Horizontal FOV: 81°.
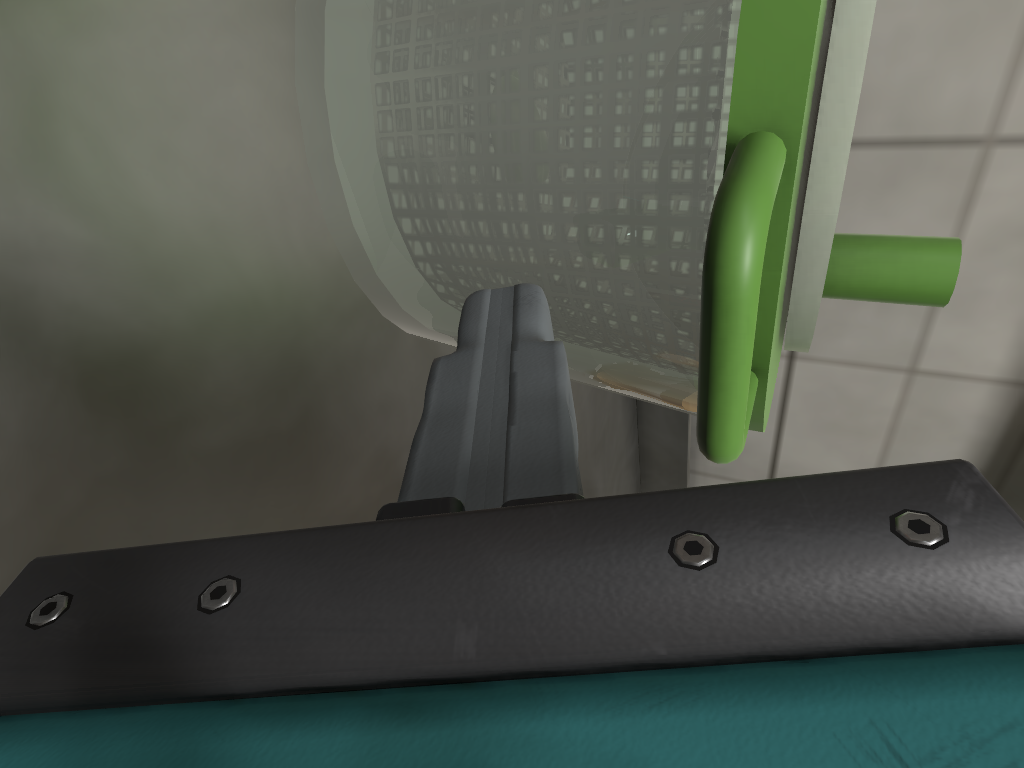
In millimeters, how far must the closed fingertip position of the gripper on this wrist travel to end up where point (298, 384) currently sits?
91

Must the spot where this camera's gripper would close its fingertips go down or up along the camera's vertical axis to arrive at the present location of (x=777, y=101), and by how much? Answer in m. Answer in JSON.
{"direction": "up", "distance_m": 0.040}

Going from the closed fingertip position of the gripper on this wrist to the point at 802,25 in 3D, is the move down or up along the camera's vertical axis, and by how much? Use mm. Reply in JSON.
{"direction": "up", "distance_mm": 51}

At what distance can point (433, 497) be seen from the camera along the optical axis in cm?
8.9

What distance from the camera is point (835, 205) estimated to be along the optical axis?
0.486 feet

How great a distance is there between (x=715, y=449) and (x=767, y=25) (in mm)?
84

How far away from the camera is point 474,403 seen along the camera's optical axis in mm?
107

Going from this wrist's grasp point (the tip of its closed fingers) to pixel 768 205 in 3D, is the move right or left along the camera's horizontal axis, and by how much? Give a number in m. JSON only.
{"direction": "right", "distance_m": 0.044}

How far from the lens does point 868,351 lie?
536mm

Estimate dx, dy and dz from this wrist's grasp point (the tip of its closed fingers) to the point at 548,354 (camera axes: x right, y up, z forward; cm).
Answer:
(0.8, -1.0, -3.6)

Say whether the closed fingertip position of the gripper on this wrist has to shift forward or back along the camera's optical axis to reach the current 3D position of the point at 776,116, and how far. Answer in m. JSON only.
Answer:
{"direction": "back", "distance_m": 0.033}

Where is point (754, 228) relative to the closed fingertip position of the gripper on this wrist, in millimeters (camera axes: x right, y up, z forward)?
(41, 10, -52)

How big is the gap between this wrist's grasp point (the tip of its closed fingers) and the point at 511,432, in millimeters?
59

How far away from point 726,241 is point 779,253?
38 mm

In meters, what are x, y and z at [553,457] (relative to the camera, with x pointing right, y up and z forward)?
(0.006, -0.011, 0.092)

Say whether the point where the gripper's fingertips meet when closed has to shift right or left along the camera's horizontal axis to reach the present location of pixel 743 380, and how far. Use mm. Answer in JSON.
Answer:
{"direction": "right", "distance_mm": 46}

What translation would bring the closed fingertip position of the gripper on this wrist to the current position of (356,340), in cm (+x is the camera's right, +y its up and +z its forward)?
(-5.9, 0.1, 7.6)

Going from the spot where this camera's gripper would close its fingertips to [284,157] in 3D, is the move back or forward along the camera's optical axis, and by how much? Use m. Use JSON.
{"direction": "forward", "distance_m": 0.033}

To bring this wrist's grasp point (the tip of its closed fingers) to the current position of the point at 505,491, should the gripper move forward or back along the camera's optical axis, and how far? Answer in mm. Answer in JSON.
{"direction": "back", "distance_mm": 65}

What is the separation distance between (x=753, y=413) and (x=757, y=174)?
9.2cm
